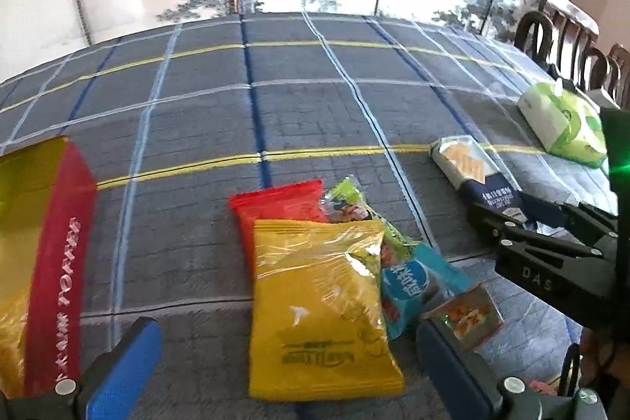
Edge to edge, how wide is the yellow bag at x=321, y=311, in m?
0.062 metres

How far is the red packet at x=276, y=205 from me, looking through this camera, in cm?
19.4 centimetres

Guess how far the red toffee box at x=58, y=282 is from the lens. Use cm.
13.9 centimetres

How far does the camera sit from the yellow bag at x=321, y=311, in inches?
5.4 inches

